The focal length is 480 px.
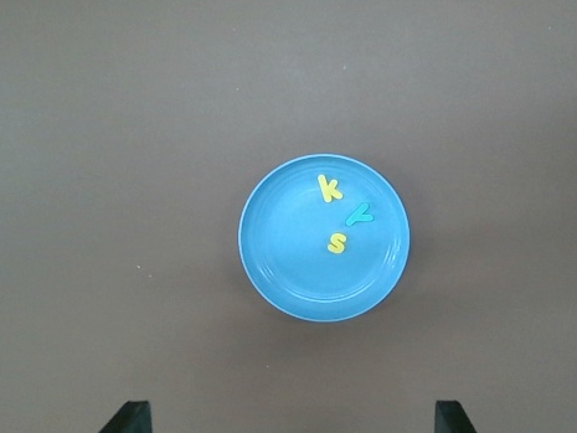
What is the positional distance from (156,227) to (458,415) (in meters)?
0.51

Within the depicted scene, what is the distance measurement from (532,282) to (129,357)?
0.51m

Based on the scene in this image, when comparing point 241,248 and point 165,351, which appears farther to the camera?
point 165,351

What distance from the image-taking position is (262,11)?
0.55m

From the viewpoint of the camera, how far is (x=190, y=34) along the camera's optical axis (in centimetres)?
55.8

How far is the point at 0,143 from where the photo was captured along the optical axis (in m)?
0.59

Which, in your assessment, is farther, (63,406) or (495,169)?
(63,406)

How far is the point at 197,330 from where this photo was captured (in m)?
0.60

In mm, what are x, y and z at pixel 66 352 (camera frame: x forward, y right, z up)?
(623, -280, -173)

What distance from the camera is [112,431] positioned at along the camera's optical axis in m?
0.13

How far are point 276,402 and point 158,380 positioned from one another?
0.501ft

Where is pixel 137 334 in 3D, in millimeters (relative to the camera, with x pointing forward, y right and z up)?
(612, -189, -148)

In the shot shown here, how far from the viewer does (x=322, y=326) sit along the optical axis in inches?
23.32

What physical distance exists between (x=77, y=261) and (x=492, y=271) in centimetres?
50.6

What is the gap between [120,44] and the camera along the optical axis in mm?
566

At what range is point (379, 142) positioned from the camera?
21.93 inches

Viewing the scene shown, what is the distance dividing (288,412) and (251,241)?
9.10 inches

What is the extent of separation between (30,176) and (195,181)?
7.78 inches

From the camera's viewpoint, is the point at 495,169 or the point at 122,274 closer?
the point at 495,169

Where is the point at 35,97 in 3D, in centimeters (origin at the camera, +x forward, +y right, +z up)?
(58.2, -29.2, 13.8)

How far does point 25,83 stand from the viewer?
22.85 inches
